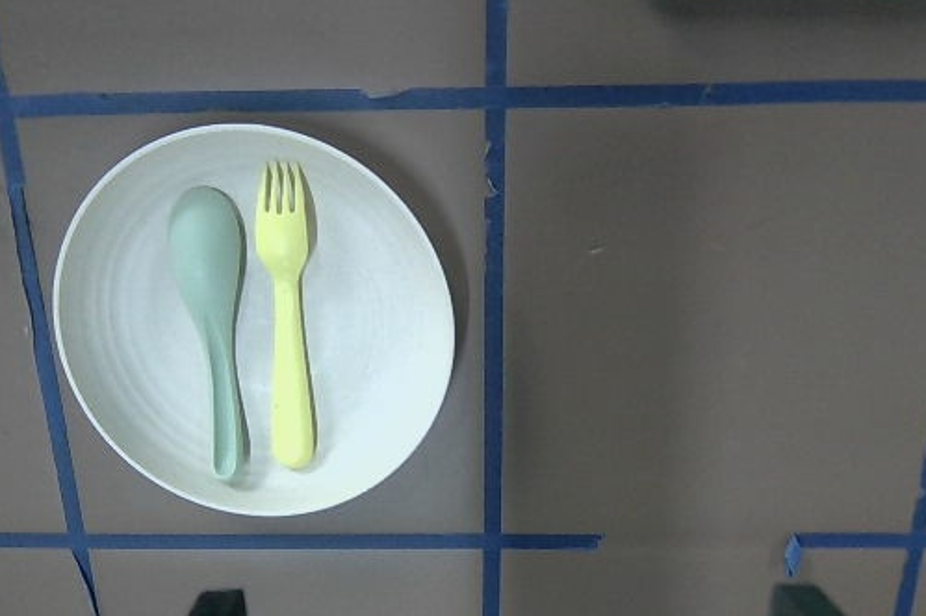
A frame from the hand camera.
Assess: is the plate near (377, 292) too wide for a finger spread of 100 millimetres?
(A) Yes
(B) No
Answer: A
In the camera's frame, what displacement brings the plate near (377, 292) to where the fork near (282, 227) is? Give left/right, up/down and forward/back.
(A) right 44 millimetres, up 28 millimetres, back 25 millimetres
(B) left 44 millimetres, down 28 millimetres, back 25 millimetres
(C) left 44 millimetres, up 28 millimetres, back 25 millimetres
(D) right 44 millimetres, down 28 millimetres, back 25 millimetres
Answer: C
